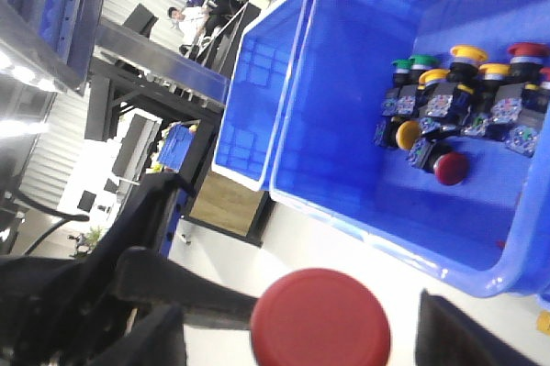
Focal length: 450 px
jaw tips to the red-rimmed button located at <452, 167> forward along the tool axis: 368 mm
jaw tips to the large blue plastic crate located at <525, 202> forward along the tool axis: 119 mm
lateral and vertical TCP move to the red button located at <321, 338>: Right by 6 mm; down by 5 mm
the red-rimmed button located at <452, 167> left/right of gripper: Right
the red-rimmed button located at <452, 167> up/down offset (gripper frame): Down by 56 mm
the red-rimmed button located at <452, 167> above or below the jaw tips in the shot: Above
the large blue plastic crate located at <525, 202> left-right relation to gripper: Right
